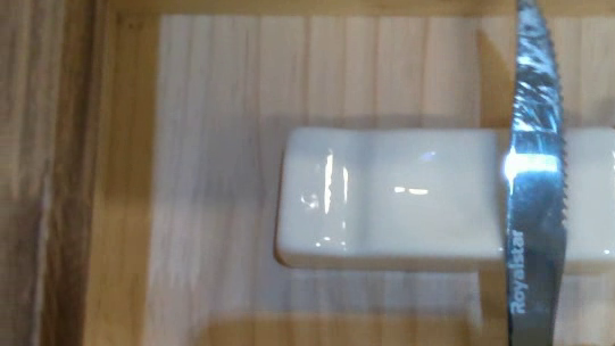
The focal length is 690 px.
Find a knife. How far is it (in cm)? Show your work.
Pixel: (534, 164)
Opposite edges: (506, 233), (566, 232)
Apparent span = √((566 − 506)² + (233 − 232)²) = 60 px
Real span ≈ 1.7 cm
Depth = focal length × real span / apparent span = 690 × 1.7 / 60 = 19.6 cm
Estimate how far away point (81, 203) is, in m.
0.140
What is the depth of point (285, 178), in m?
0.214
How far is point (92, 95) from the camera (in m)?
0.146
